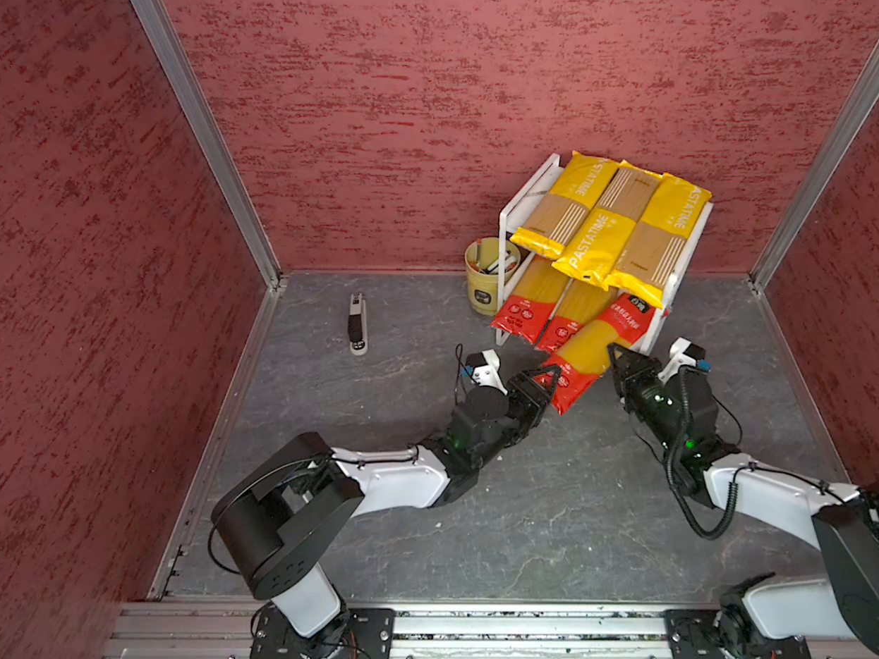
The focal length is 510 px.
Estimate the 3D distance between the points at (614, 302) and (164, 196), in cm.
79.6
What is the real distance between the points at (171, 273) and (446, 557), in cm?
67.3
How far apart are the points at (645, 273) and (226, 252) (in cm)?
84.6
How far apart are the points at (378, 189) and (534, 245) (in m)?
0.447
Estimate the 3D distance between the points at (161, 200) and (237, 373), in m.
0.406
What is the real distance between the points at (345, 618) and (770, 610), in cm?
53.0
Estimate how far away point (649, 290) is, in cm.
72.4
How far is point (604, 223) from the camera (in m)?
0.811
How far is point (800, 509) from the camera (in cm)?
51.1
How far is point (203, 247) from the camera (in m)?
0.975
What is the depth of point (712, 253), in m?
1.219
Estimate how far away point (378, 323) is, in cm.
113.8
